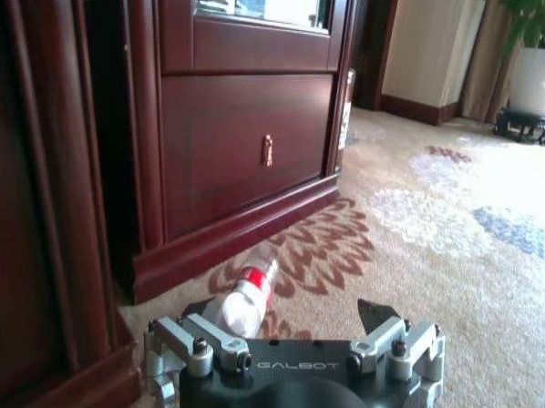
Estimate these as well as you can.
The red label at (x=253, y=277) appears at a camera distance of 482 mm.
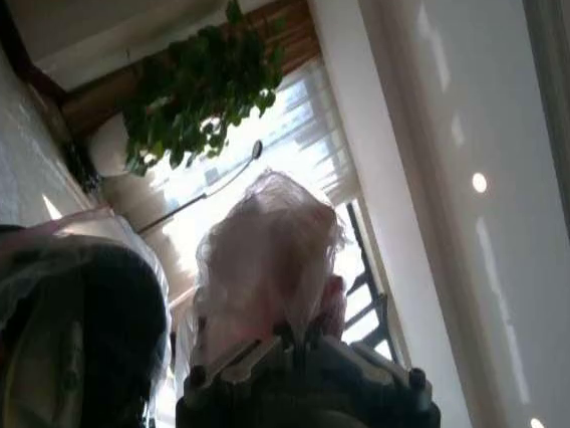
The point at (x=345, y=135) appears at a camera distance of 3568 mm.
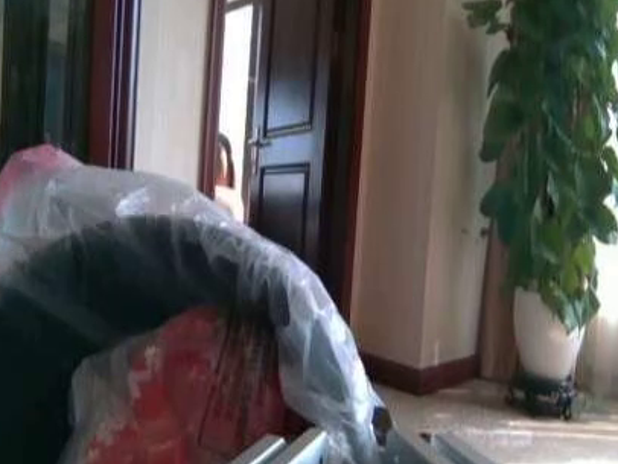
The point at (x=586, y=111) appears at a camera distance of 2147 mm.
